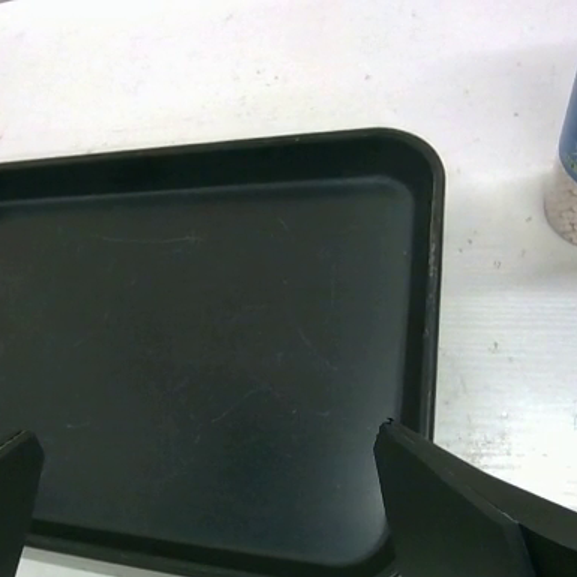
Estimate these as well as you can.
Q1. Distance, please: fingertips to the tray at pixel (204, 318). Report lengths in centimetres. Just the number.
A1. 18.3

